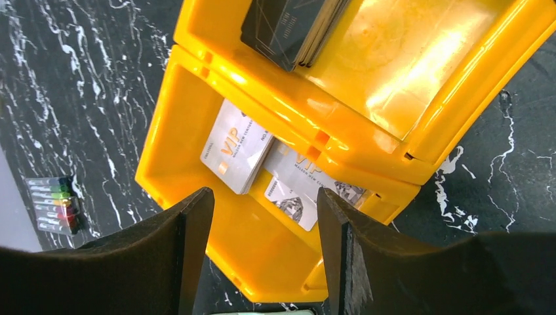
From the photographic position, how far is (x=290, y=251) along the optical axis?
0.226 m

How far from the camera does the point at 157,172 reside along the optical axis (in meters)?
0.233

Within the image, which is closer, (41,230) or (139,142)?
(139,142)

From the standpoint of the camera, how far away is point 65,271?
0.046 m

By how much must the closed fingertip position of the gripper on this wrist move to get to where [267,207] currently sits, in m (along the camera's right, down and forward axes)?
(-0.002, 0.026, 0.112)

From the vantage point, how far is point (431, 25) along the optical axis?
6.90 inches

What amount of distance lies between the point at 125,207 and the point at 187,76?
0.277 m

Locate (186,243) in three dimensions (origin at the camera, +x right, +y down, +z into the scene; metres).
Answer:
(-0.034, 0.031, 0.104)

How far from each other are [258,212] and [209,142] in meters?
0.078

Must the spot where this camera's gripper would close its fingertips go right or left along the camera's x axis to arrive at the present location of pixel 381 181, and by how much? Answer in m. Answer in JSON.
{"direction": "right", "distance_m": 0.067}

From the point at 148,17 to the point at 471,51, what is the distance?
12.17 inches

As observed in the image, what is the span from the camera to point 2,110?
1.878ft

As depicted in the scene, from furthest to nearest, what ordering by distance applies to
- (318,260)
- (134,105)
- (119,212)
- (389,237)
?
(119,212), (134,105), (318,260), (389,237)

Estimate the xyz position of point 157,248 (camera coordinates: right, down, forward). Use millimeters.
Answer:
(-34, 25, 79)

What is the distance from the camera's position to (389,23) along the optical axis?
0.615 ft

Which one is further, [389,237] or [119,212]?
[119,212]

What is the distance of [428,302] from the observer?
0.049 meters

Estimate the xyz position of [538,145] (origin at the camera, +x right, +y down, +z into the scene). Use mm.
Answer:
(151, -9, 163)

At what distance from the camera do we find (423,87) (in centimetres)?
18.4

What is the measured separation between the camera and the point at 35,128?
0.511 meters

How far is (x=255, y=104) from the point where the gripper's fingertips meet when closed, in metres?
0.051

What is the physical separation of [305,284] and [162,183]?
137mm

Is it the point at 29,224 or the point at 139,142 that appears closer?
the point at 139,142

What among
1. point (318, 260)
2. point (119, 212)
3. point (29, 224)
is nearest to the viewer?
point (318, 260)

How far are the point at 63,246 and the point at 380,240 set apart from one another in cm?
66.2

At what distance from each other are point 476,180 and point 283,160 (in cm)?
14.0

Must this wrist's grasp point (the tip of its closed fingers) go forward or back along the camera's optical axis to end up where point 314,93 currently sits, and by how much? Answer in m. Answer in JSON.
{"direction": "forward", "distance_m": 0.048}
